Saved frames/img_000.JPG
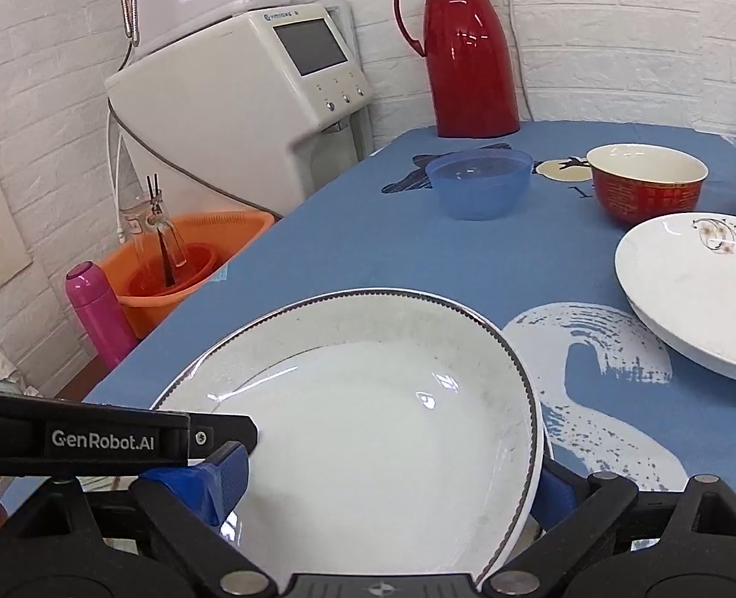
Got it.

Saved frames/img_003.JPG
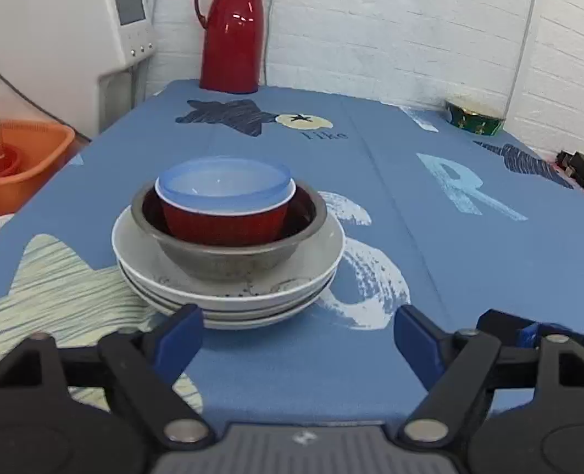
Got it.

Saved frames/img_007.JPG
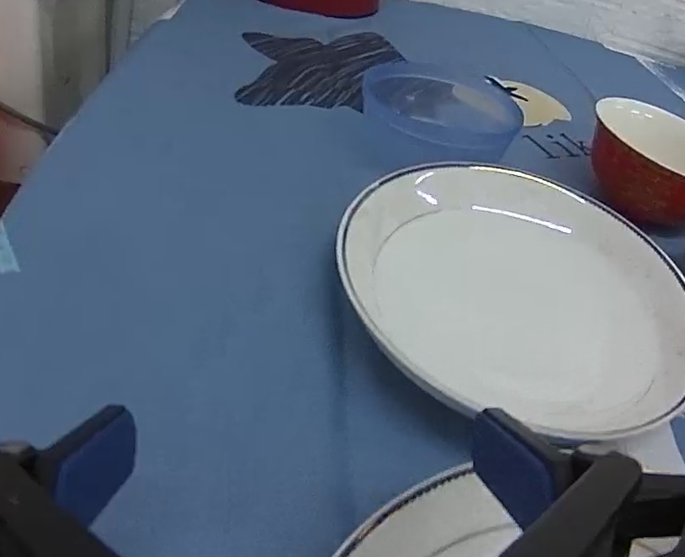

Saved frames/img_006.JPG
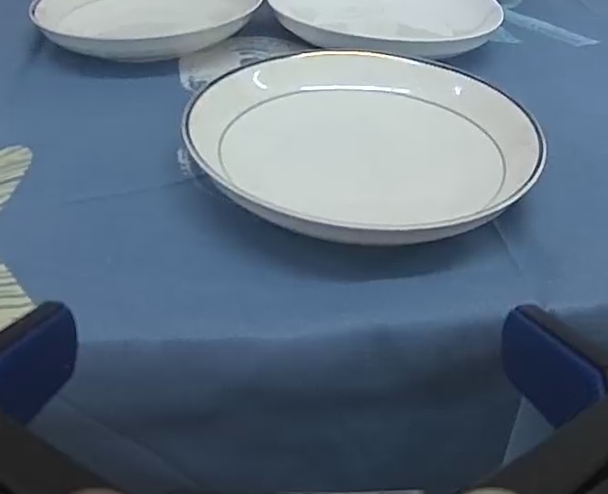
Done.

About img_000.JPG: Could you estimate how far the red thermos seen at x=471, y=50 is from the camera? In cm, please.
Roughly 61.2 centimetres from the viewpoint.
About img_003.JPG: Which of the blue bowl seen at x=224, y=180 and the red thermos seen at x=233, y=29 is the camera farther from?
That's the red thermos.
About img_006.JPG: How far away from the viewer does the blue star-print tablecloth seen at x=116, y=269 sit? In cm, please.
The camera is 27.1 centimetres from the blue star-print tablecloth seen at x=116, y=269.
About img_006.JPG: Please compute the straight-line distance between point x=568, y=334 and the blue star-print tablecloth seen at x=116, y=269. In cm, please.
Approximately 19.8 centimetres.
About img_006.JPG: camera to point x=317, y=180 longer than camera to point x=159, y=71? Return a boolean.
false
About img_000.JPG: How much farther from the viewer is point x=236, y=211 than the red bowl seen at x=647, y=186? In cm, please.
About 51.1 centimetres.
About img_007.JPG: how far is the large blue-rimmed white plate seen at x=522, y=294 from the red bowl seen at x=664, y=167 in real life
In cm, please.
About 13.0 centimetres, straight-line.
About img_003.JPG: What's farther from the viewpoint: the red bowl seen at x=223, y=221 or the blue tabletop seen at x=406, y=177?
Probably the blue tabletop.
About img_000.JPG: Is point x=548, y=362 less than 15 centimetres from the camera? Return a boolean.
false
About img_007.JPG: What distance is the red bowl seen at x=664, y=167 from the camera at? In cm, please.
Its depth is about 32.7 centimetres.
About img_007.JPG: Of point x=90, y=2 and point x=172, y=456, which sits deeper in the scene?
Looks like point x=90, y=2.
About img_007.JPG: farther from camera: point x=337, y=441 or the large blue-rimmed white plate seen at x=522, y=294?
I'd go with the large blue-rimmed white plate seen at x=522, y=294.
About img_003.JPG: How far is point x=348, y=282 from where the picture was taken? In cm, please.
About 34.9 centimetres.
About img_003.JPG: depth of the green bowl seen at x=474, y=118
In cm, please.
The green bowl seen at x=474, y=118 sits about 84.1 centimetres away.
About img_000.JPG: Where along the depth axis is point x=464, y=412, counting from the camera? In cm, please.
Point x=464, y=412 sits about 14.8 centimetres away.
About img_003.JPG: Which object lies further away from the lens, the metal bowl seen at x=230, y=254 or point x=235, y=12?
Point x=235, y=12, by depth.
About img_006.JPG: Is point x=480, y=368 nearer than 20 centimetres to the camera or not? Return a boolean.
false
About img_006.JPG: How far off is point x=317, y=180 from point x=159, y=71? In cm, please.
I'd say 16.9 centimetres.
